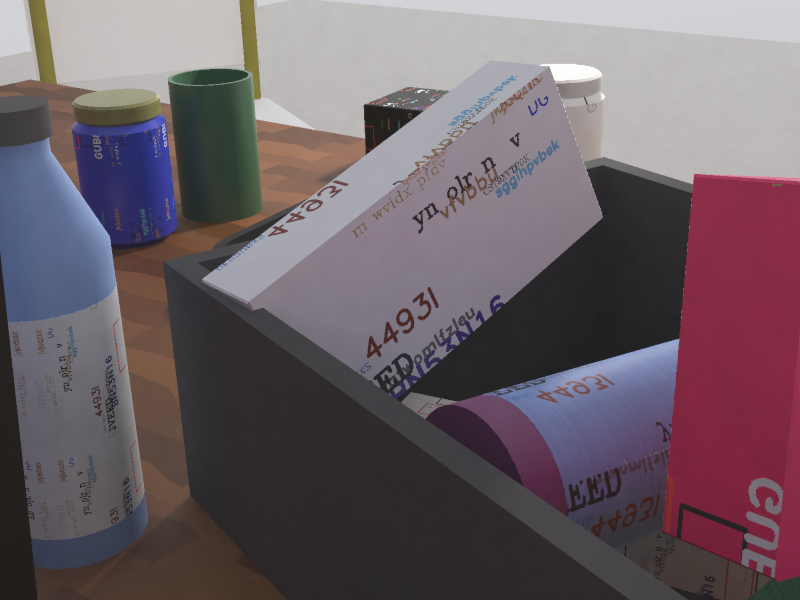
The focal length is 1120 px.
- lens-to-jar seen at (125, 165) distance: 825 mm.
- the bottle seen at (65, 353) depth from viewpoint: 451 mm.
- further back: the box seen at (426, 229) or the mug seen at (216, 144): The mug.
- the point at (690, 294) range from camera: 298 mm.
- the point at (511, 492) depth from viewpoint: 315 mm.
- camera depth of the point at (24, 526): 383 mm.
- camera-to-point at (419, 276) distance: 483 mm.
